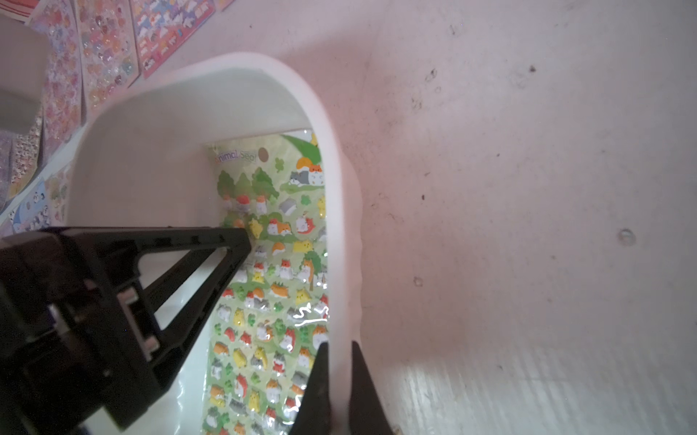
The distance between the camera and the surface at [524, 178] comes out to 108 mm.
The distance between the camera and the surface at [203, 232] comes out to 133 mm.
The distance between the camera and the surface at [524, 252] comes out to 107 mm.
